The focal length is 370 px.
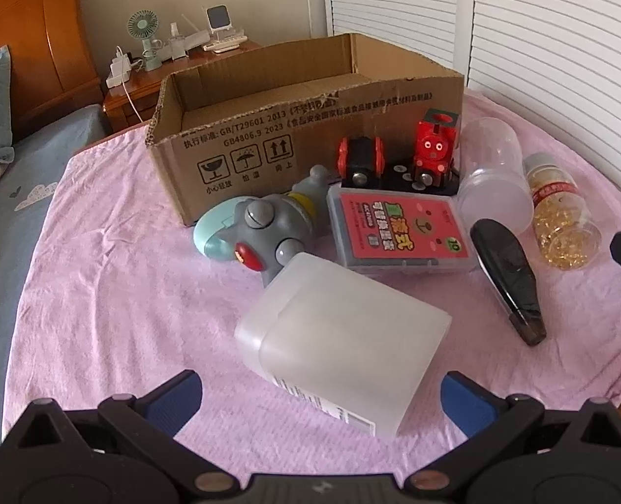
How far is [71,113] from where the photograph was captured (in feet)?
2.914

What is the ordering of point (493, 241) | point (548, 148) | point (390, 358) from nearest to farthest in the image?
point (390, 358), point (493, 241), point (548, 148)

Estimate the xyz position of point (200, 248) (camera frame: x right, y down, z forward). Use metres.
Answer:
(-0.074, -0.003, 0.239)

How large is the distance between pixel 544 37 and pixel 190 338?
2.148 feet

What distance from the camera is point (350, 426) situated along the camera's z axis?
0.519ft

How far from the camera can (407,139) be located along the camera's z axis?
28.4cm

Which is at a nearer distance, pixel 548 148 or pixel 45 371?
pixel 45 371

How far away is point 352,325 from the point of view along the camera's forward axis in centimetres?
15.3

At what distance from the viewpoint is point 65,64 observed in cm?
81.3

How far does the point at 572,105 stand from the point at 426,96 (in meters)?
0.396

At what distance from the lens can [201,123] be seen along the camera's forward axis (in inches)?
15.67

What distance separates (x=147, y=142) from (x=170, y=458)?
0.728 feet

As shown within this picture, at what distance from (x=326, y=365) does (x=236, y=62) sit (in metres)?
0.411

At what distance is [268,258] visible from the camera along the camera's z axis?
20.8cm

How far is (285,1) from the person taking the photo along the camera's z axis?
1141 mm

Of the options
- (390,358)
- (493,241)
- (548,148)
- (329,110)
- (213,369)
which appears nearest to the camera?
(390,358)

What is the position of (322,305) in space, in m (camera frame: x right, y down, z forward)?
(0.005, 0.024, 0.162)

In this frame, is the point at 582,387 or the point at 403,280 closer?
the point at 582,387

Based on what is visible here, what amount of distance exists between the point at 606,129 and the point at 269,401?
1.927 ft

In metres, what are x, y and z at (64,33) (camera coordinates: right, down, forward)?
(-0.725, -0.670, 0.753)

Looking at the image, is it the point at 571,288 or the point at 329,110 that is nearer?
the point at 571,288

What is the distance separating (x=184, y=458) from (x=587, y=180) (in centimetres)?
37.3

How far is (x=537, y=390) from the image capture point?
0.154 m
